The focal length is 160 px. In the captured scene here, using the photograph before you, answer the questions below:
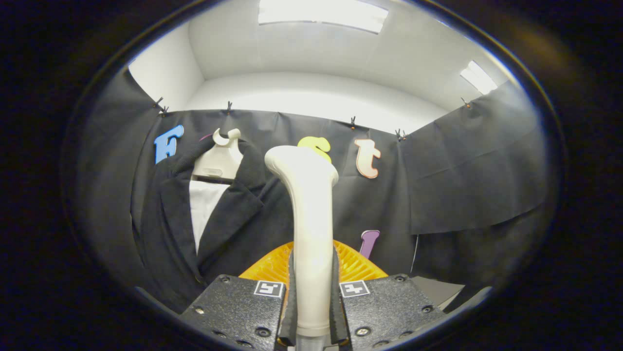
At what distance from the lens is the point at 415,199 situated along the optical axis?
828 millimetres

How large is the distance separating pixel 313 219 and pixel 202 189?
0.813 ft

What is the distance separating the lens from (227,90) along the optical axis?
1310 millimetres

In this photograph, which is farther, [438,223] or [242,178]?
[438,223]

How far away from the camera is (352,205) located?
0.808 meters

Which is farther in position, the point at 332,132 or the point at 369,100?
the point at 369,100

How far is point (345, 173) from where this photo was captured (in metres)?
0.845

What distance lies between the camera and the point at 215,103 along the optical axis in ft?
4.063

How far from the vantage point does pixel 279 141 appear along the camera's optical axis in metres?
0.812

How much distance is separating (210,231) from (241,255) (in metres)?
0.069

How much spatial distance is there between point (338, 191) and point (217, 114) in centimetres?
90.9

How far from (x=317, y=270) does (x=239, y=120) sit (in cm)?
95.9

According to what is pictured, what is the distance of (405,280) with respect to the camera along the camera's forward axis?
0.057 metres

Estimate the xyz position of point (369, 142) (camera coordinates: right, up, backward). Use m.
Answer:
(0.339, 0.255, -0.930)

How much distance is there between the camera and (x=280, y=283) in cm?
6.3

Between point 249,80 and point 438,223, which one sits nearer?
point 438,223

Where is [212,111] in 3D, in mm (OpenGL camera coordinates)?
(-664, 488, -750)
